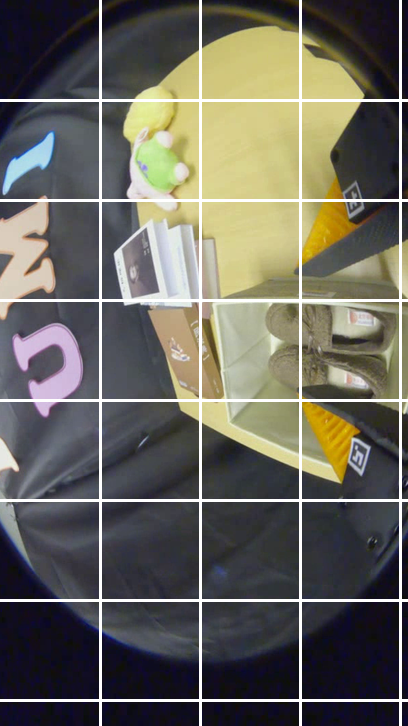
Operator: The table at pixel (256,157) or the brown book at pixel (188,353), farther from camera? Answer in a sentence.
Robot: The more distant is the brown book.
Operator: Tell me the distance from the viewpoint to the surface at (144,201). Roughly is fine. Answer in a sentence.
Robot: It's about 50 cm away.
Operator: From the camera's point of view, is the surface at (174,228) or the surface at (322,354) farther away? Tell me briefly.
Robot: The surface at (174,228), I'd say.
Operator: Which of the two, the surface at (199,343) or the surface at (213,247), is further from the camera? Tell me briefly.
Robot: Farther: the surface at (199,343)
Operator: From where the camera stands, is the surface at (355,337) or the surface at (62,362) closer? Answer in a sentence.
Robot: The surface at (355,337) is the nearer one.
